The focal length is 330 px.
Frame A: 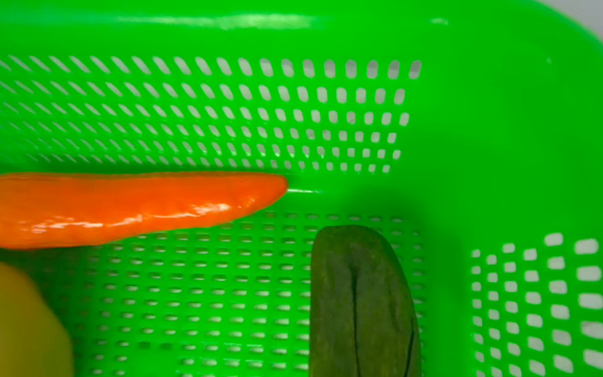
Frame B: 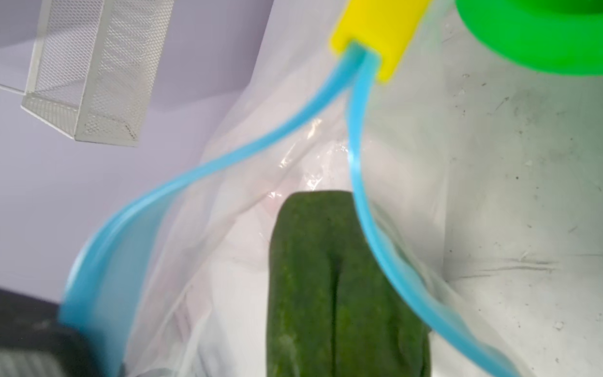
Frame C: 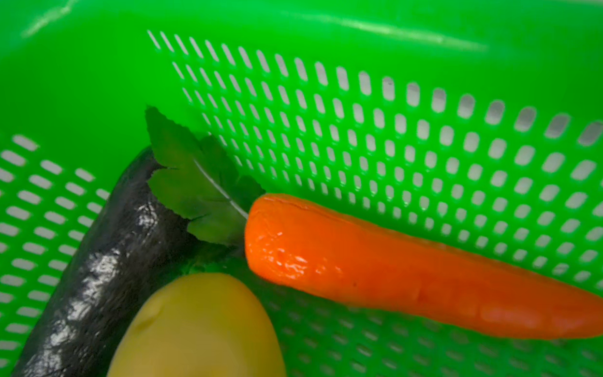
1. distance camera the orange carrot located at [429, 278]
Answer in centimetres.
The distance between the lens and the orange carrot located at [429, 278] is 11.7 cm.
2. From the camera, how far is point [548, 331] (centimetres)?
The camera sees point [548, 331] at a depth of 10.3 cm.
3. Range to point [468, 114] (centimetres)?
Point [468, 114] appears at a camera distance of 8.5 cm.
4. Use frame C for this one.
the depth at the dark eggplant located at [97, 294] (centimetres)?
The dark eggplant located at [97, 294] sits 15.2 cm from the camera.
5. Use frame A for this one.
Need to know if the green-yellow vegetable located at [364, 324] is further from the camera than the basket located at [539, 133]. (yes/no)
yes
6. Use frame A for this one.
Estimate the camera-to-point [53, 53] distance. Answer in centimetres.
The camera is separated from point [53, 53] by 12.7 cm.
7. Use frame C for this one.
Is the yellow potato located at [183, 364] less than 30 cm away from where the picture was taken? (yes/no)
yes
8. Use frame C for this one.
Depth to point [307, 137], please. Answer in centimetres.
The camera is separated from point [307, 137] by 13.0 cm.
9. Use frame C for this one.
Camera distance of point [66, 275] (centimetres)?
Point [66, 275] is at a depth of 15.7 cm.
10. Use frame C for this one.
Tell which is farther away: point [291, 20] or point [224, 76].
Seen from the camera, of point [291, 20] and point [224, 76] the further one is point [224, 76].
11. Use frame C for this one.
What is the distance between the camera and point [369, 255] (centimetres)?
The depth of point [369, 255] is 12.4 cm.
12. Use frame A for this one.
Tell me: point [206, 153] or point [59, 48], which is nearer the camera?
Between point [206, 153] and point [59, 48], the one closer to the camera is point [59, 48].
